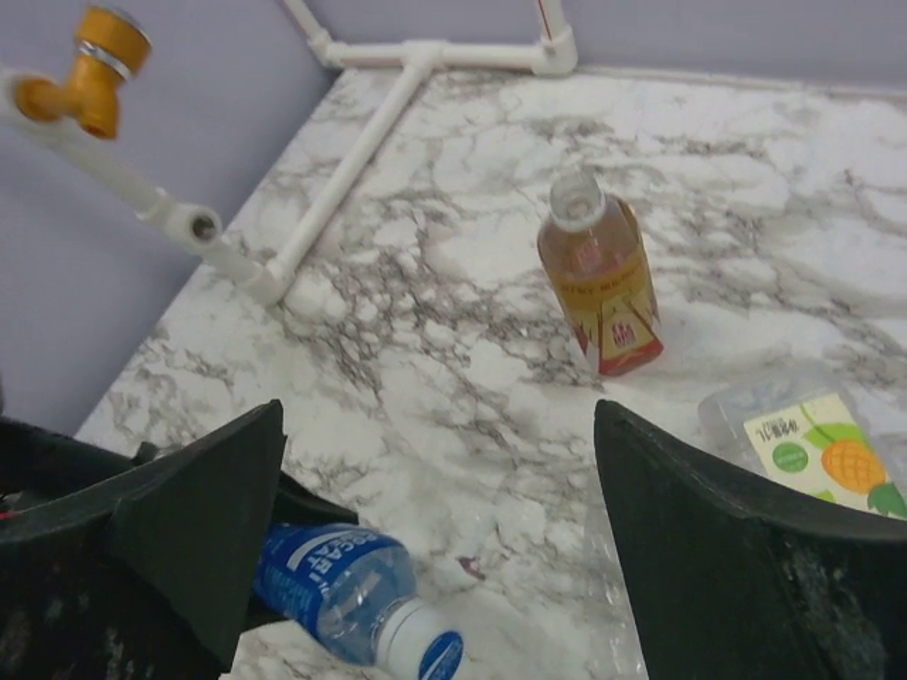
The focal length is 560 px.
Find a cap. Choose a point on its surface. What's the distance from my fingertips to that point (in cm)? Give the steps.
Where the fingertips would meet: at (436, 416), depth ≈ 14.9 cm
Cap: at (420, 648), depth ≈ 22.3 cm
Forward = object depth - fingertip depth = 22.3 - 14.9 = 7.4 cm
Right of the fingertips ≈ -0.9 cm
Down from the fingertips ≈ 10.3 cm
Distance = √(forward² + right² + down²) = √(7.4² + (-0.9)² + 10.3²) = 12.7 cm
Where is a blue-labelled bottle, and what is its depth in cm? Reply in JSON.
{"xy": [342, 580], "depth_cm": 23.3}
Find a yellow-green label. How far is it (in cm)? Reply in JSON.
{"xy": [811, 445], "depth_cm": 29.5}
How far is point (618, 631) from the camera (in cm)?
36.4
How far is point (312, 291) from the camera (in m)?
0.616
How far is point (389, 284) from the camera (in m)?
0.578
